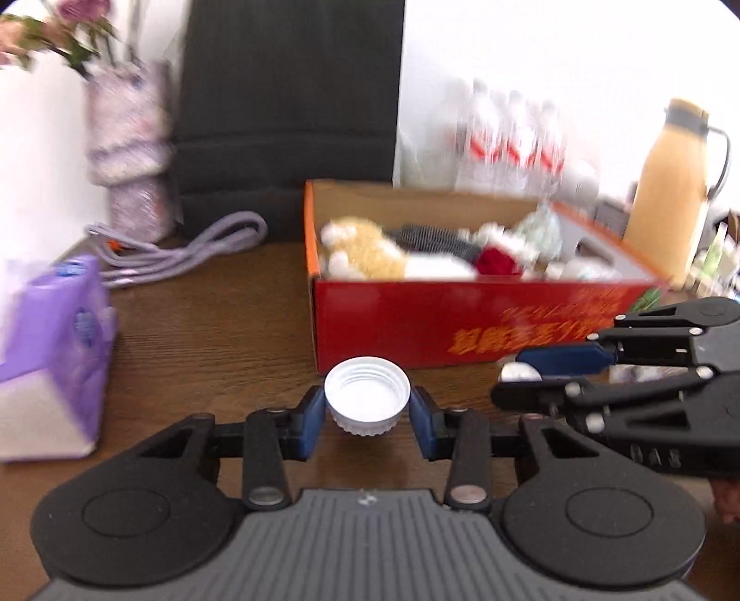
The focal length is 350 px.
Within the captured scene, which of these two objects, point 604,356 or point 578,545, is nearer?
point 578,545

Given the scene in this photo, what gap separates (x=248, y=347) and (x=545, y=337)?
22.0 centimetres

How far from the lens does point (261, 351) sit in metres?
0.24

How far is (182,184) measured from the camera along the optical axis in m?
0.34

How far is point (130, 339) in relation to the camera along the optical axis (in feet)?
0.76

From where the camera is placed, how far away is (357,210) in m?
0.39

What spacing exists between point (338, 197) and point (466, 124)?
0.746ft

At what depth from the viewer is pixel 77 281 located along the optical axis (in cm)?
16.7

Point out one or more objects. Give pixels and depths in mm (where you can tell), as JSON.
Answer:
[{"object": "yellow flask", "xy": [670, 194]}, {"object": "lilac cord", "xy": [185, 254]}, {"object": "patterned vase", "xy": [134, 153], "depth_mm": 309}, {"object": "white threaded cap", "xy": [367, 396], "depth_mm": 149}, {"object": "purple tissue box", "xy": [56, 352]}, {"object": "red cardboard box", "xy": [462, 324], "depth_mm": 211}]

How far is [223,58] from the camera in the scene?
0.915 ft

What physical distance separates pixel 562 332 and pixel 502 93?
0.39 meters

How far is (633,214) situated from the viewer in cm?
43.7

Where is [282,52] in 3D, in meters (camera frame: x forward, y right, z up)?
(0.289, -0.093, 0.277)

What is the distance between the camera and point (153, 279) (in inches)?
11.91

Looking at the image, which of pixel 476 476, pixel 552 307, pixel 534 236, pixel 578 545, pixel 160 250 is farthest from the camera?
pixel 534 236

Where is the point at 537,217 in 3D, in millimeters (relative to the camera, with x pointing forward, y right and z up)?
(380, 207, 113)

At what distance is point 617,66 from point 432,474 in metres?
0.74
